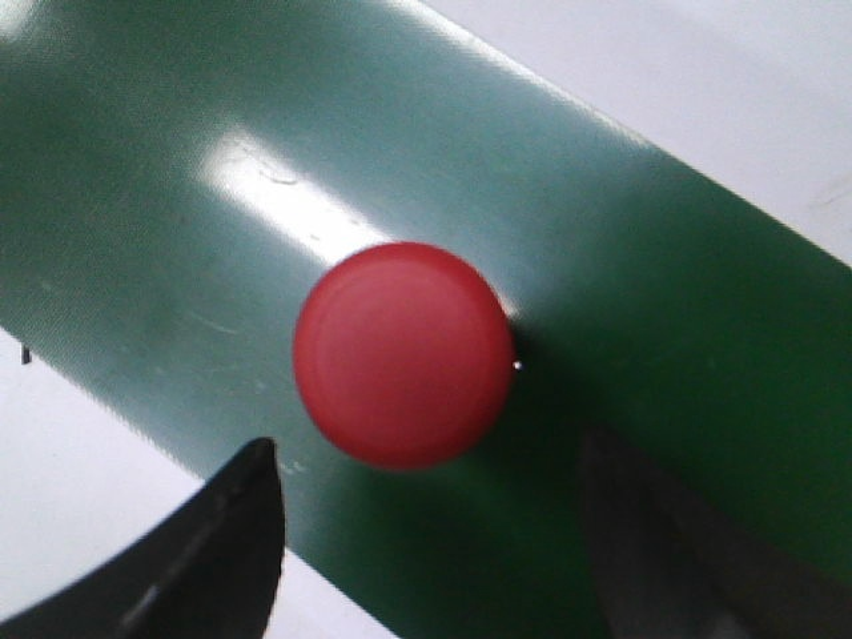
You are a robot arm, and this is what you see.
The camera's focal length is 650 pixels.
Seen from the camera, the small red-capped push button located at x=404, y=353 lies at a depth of 11.0 cm.
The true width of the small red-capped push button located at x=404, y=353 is 3.7 cm.
